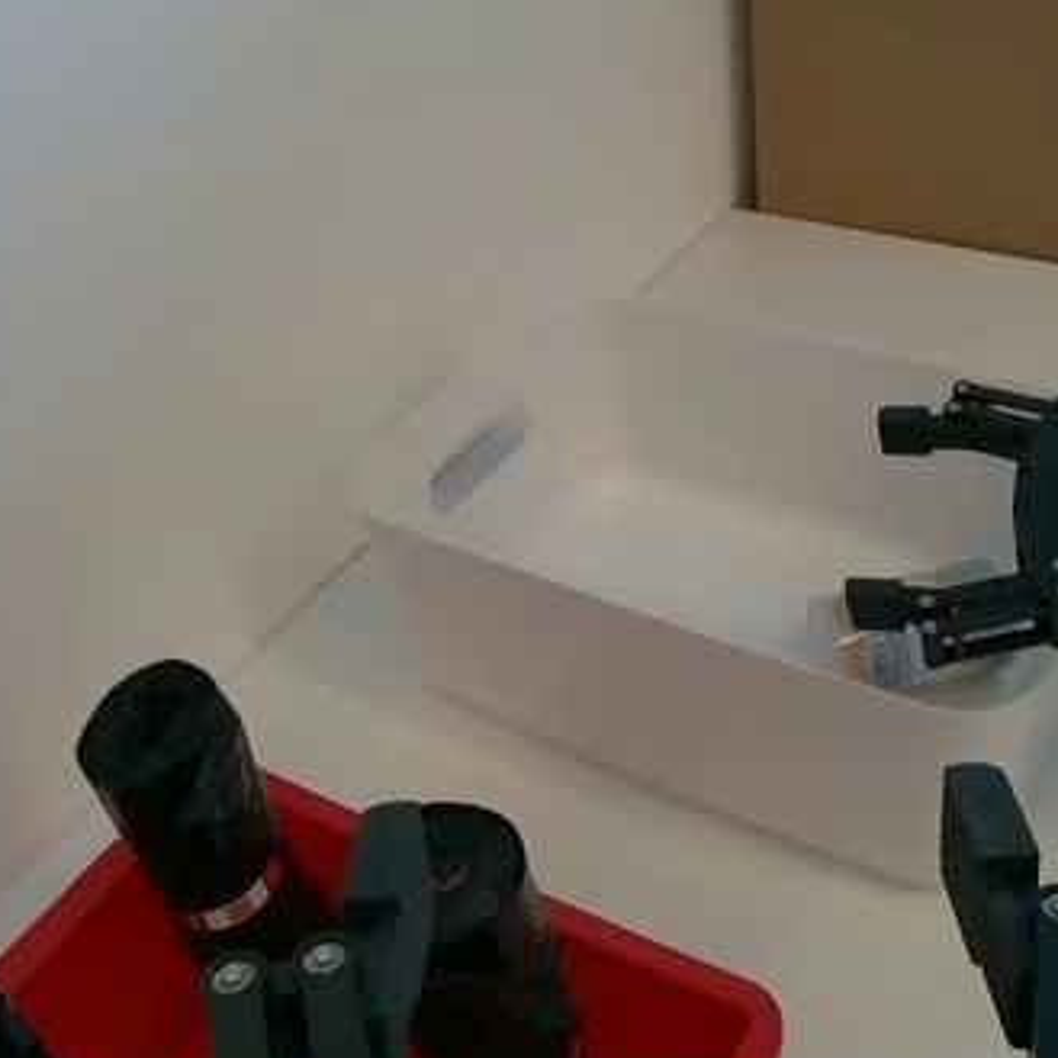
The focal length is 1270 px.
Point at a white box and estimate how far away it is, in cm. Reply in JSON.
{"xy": [615, 509], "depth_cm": 68.4}
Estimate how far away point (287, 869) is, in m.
0.42
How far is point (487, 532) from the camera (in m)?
0.63
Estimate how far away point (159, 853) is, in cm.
37.2
